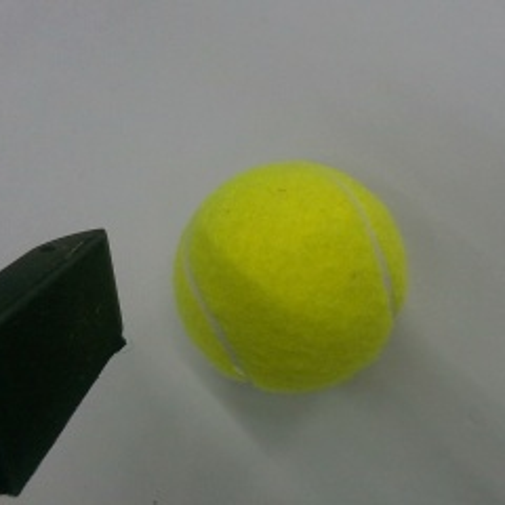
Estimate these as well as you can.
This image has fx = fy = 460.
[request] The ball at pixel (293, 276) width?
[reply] 64 mm or so.
